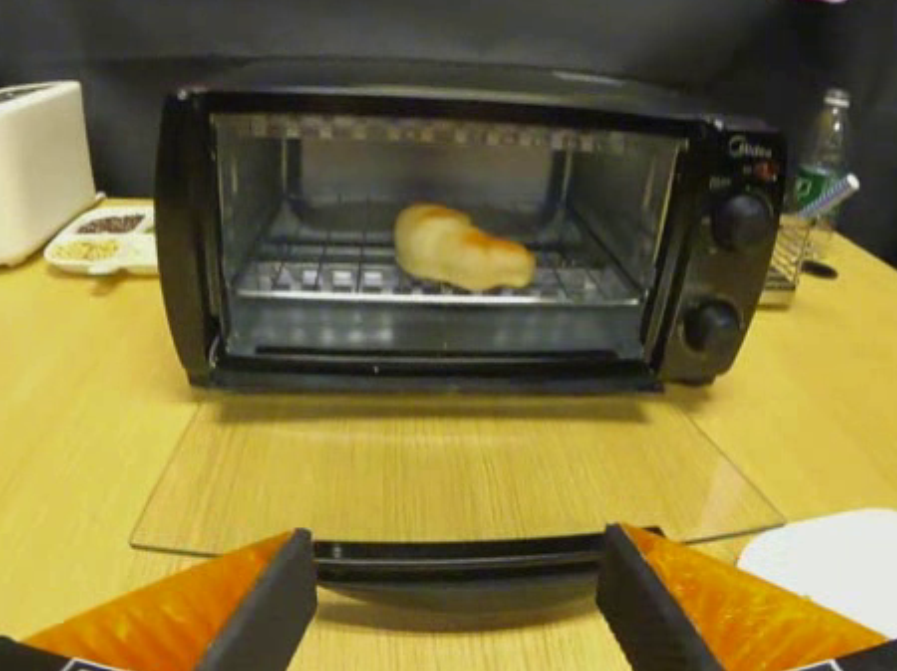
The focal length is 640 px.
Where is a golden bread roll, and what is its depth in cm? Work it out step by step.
Location: (465, 249)
Edges: (393, 232), (533, 271)
Apparent span = sqrt((533 - 393)**2 + (271 - 232)**2) = 145 px
Real span ~ 8.3 cm
Depth = focal length * real span / apparent span = 640 * 8.3 / 145 = 36.6 cm
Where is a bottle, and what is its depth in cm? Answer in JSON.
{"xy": [822, 148], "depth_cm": 60.3}
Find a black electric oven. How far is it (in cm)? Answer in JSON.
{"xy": [718, 235], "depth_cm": 31.2}
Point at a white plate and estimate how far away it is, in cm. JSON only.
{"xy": [878, 572], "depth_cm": 21.3}
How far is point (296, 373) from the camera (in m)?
0.335
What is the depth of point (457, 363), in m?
0.349
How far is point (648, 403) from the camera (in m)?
0.362
